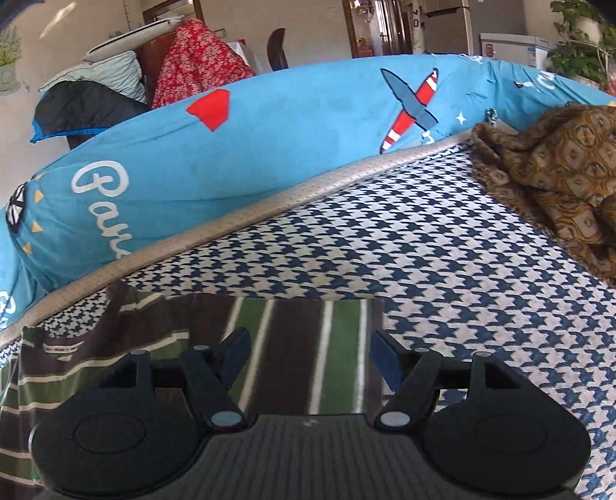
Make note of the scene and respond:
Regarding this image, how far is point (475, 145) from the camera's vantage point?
36.0cm

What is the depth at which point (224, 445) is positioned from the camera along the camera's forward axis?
0.047 meters

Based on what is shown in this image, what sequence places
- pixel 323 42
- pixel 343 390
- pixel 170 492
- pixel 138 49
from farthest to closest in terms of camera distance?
1. pixel 323 42
2. pixel 138 49
3. pixel 343 390
4. pixel 170 492

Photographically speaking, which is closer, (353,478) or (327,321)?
(353,478)

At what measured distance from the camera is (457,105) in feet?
1.362

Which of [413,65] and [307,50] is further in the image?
[307,50]

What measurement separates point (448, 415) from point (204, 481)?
0.052m

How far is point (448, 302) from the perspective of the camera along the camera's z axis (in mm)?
209

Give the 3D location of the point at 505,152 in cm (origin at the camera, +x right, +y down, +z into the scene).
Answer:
(27.5, -16.2, 31.0)

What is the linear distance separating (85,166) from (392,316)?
0.400m

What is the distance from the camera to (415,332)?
0.199m

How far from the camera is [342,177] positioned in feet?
1.201

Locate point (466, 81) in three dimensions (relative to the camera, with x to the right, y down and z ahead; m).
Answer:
(0.297, -0.353, 0.400)

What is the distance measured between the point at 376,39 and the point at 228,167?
4.635 metres

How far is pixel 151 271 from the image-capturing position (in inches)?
11.99

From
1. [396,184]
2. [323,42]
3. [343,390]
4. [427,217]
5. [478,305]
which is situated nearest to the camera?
[343,390]

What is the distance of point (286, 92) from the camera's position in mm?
335

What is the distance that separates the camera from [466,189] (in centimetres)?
31.5

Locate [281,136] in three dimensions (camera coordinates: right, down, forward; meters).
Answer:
(-0.038, -0.172, 0.350)

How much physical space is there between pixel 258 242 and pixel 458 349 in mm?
223

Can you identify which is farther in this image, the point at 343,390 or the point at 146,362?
the point at 343,390

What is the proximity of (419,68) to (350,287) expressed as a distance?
41.1 centimetres

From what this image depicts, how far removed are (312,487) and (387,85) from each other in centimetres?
48.0
